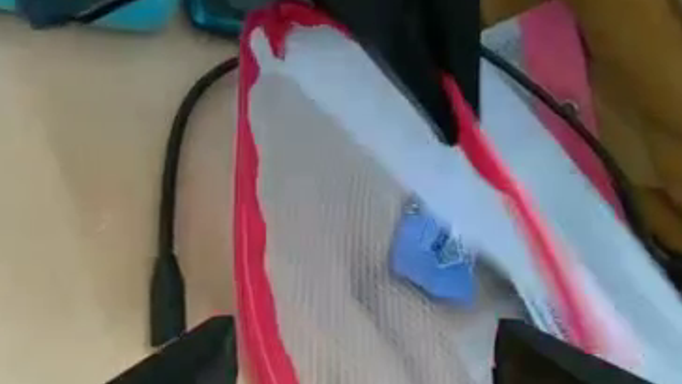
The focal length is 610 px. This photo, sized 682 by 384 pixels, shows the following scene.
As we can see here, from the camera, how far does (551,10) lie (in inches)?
12.25

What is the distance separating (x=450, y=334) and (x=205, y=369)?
0.17 m

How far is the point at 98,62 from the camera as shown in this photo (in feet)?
0.74

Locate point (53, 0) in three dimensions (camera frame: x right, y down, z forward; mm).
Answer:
(-64, -42, 135)

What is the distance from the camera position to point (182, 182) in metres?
0.22

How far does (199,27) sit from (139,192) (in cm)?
8.3

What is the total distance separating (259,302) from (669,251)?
8.98 inches

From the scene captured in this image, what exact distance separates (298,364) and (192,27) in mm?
148

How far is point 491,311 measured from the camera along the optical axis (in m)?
0.24

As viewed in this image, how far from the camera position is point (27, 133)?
0.20 m

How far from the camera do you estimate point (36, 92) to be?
208 millimetres

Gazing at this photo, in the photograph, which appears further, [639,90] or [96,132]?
[639,90]

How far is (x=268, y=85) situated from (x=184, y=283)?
0.09m

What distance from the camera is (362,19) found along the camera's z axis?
167 millimetres

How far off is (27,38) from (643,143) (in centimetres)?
27.9

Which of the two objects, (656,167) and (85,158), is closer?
(85,158)

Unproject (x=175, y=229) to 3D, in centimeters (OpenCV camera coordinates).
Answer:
(-5.8, 1.3, 21.0)

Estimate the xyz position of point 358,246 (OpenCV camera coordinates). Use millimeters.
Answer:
(7, 21, 236)

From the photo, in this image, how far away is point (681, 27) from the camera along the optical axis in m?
0.28

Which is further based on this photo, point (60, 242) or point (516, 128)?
point (516, 128)

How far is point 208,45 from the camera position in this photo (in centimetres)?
25.9
